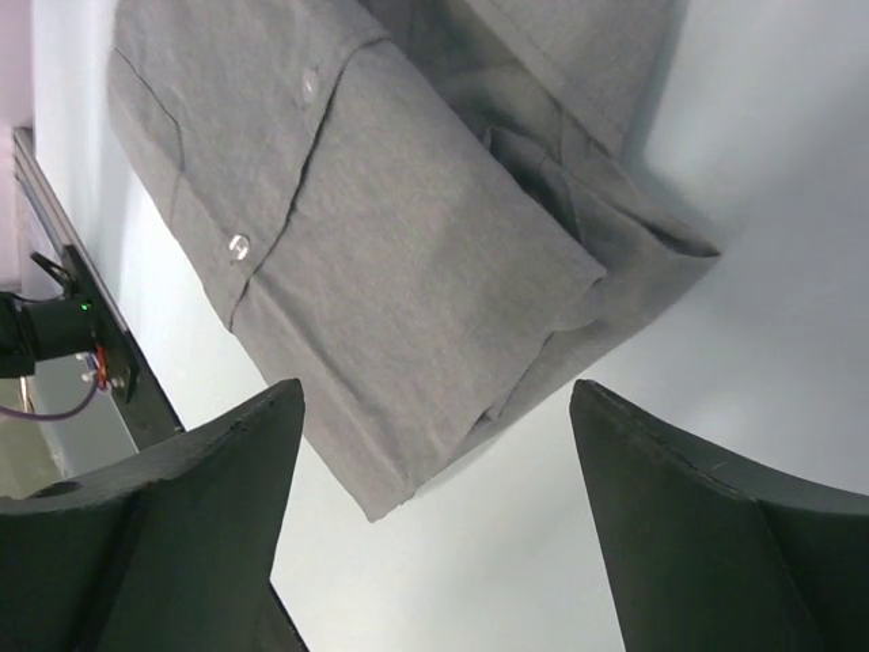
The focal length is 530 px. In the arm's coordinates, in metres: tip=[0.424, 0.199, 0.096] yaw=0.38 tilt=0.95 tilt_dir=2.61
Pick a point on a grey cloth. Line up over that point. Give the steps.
Grey cloth: at (439, 227)
Where the gripper would land: (518, 349)
Gap right in the picture ≈ -0.032 m
Gap up in the picture ≈ 0.042 m
Picture right, in the arm's axes = (cos(yaw), sin(yaw)) = (cos(0.38), sin(0.38)) = (0.929, 0.371)
Picture up, in the arm's axes = (-sin(yaw), cos(yaw)) = (-0.371, 0.929)
Move = gap right · picture right + gap up · picture up = -0.032 · (0.929, 0.371) + 0.042 · (-0.371, 0.929) = (-0.045, 0.027) m
Target = tip + move = (0.424, 0.199) + (-0.045, 0.027) = (0.379, 0.226) m
Distance to move = √((-0.045)² + 0.027²) = 0.052 m
Lined up before moving (within 0.02 m)? 0.052 ≥ 0.02, so no
